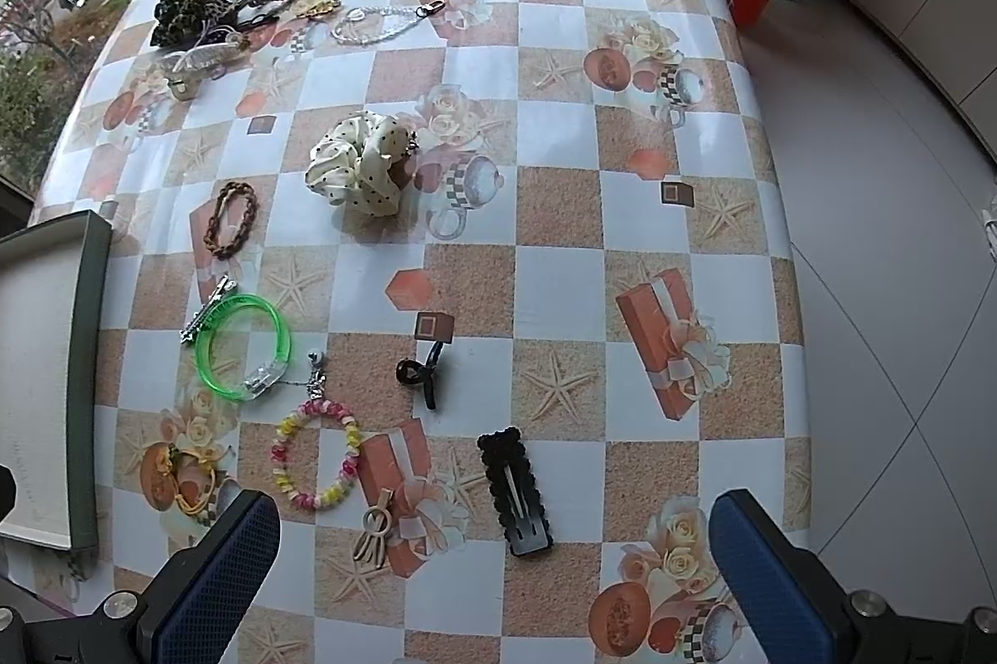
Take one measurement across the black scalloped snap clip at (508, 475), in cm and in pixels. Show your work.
Physical size ≈ 8.0 cm
Edge pixels: (496, 433), (532, 552)
Size in pixels = √((532 - 496)² + (552 - 433)²) = 124 px
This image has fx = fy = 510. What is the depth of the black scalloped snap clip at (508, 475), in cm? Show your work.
Distance = focal length × physical size / size in pixels = 510 × 8.0 / 124 = 32.9 cm
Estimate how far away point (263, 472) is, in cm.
32.6
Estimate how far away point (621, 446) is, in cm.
32.3
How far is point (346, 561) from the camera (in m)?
0.31
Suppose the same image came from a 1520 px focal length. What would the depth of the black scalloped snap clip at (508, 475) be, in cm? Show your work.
Distance = focal length × physical size / size in pixels = 1520 × 8.0 / 124 = 98.1 cm
